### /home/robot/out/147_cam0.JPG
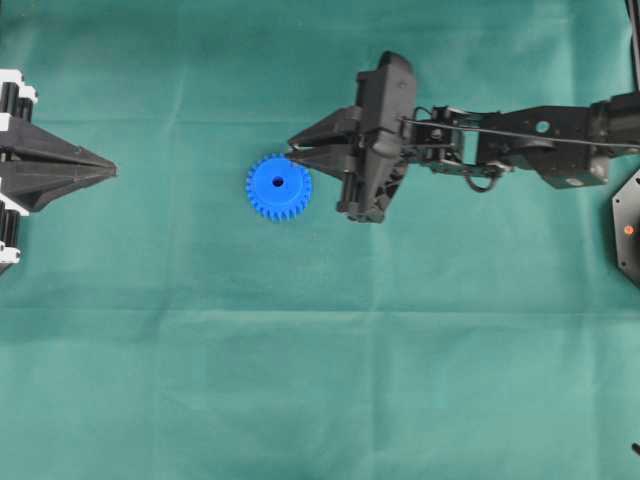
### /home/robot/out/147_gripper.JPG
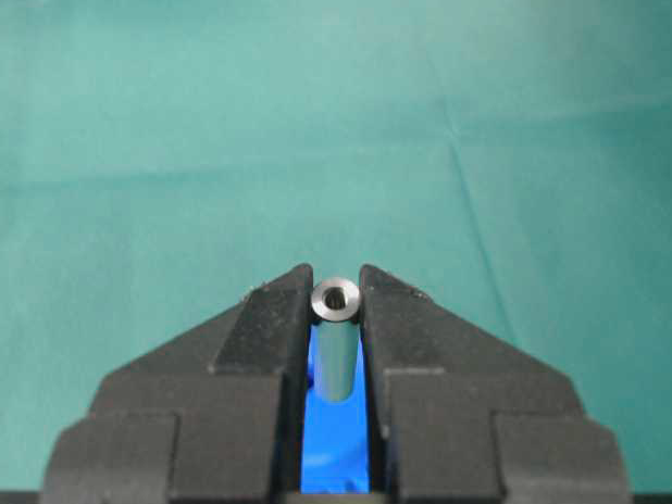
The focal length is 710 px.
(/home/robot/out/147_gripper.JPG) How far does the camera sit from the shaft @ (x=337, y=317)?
13.8 cm.
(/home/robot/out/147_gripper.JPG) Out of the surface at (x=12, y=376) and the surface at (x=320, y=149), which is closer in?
The surface at (x=12, y=376).
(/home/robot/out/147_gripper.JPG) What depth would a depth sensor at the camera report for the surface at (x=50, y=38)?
40.4 cm.
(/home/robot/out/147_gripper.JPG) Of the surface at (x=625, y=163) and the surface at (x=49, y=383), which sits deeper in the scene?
The surface at (x=625, y=163).
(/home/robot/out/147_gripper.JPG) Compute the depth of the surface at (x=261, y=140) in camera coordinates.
35.8 cm.
